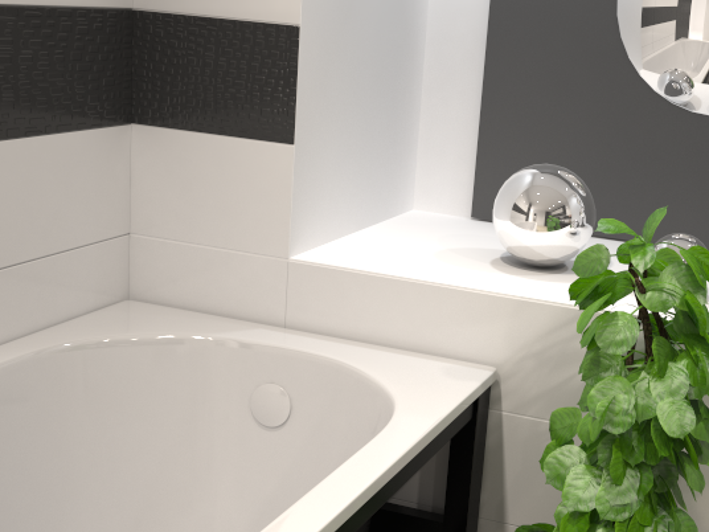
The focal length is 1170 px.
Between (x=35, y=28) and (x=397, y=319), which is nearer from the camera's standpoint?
(x=35, y=28)

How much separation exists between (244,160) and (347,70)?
38cm

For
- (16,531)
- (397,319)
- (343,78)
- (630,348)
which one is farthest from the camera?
(343,78)

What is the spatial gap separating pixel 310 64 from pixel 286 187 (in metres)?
0.30

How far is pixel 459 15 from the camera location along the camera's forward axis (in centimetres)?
347

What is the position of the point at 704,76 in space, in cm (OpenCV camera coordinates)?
(96, -52, 316)

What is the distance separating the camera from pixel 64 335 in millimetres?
2751

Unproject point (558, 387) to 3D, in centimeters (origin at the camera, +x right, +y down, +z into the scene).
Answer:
(47, 28, 267)

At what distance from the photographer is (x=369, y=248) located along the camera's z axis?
307 centimetres

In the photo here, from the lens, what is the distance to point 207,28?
2862mm

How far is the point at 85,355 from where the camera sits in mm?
2732

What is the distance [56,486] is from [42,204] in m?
0.64

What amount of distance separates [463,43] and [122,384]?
1.45 metres

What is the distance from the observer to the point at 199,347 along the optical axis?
9.25ft

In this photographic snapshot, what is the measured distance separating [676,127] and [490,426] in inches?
42.8

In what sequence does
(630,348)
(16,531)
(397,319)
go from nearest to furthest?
1. (630,348)
2. (16,531)
3. (397,319)

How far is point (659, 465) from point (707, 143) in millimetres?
1219

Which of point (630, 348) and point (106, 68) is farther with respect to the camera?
point (106, 68)

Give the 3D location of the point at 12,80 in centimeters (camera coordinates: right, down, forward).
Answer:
(-72, -39, 258)

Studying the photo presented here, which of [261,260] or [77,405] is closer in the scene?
[77,405]

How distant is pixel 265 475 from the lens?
2.81 metres

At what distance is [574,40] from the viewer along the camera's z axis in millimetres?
3321

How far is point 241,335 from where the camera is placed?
2.83 meters
